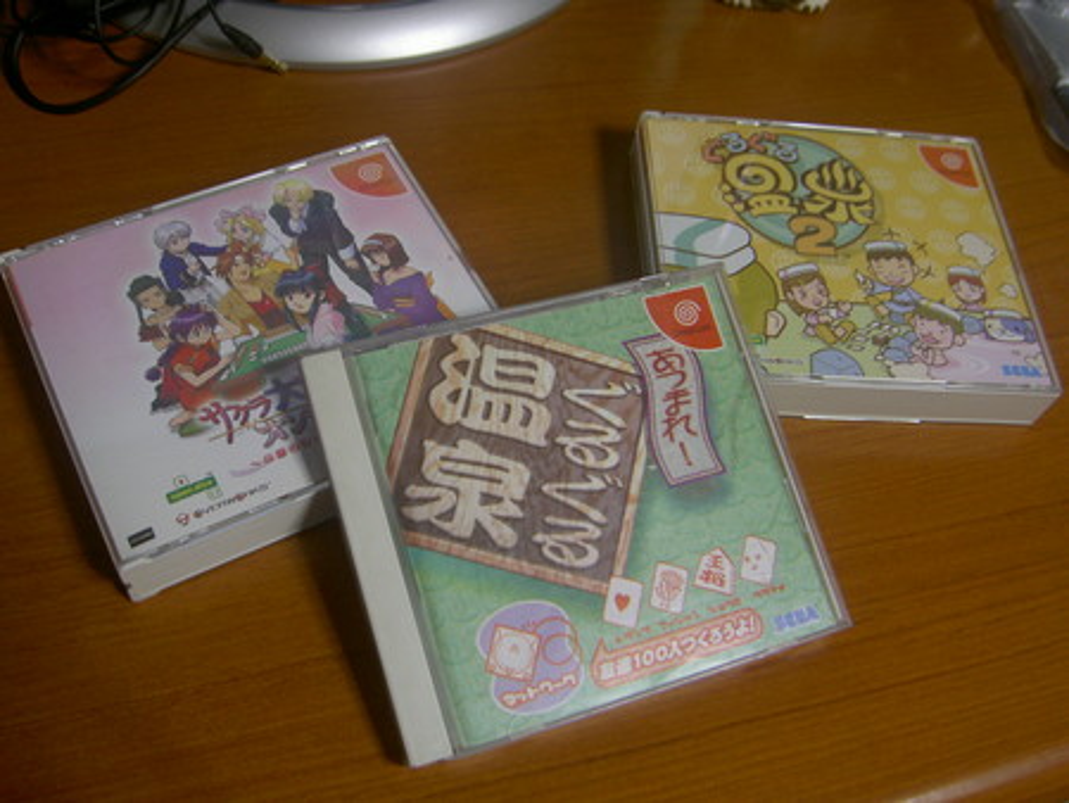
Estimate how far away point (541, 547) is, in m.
0.325
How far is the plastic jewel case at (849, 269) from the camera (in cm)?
40.6
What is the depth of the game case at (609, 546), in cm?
33.0
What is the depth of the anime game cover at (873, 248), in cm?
40.6
